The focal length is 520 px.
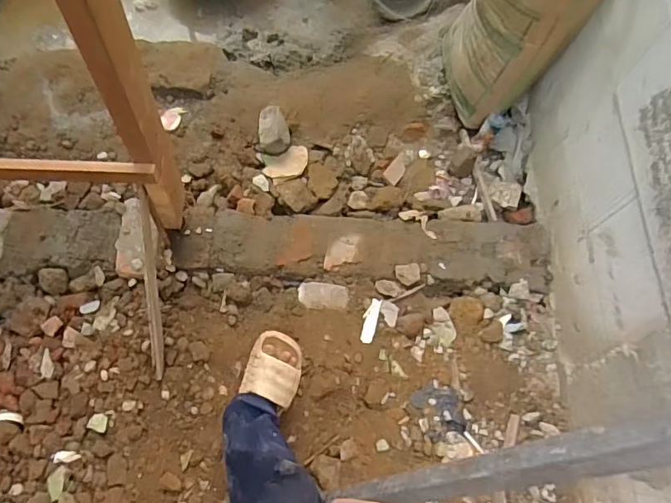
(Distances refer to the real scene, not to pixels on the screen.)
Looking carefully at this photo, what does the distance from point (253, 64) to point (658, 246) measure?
1.333 metres

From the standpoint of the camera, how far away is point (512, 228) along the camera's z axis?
1.525 meters

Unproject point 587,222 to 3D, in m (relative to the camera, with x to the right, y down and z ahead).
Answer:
(0.608, -0.071, 1.314)

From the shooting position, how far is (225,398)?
1.272 metres

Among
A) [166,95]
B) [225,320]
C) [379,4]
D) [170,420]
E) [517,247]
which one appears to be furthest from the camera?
[379,4]

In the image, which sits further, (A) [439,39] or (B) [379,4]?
(B) [379,4]

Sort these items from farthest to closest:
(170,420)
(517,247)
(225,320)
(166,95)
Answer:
1. (166,95)
2. (517,247)
3. (225,320)
4. (170,420)

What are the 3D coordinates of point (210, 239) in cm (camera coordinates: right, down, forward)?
(-34.8, -3.3, 142.0)

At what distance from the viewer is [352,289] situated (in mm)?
1419

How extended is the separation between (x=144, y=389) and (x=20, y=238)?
1.844 feet

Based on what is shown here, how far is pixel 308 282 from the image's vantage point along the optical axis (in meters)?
1.414

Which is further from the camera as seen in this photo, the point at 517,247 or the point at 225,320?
the point at 517,247

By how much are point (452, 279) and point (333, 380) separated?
0.432 meters

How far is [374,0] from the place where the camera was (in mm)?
2001

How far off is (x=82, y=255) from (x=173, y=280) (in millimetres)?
263

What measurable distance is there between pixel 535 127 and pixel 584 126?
259 mm

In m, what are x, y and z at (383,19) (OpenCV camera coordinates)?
(0.179, -0.883, 1.991)

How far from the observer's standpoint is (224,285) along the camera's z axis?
138.7cm

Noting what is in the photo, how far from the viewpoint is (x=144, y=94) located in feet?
3.064

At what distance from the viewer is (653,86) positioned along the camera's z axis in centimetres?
109.0

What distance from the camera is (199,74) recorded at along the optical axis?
1.691 metres

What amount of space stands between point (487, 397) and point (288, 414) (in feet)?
1.665

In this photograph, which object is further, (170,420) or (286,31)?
(286,31)
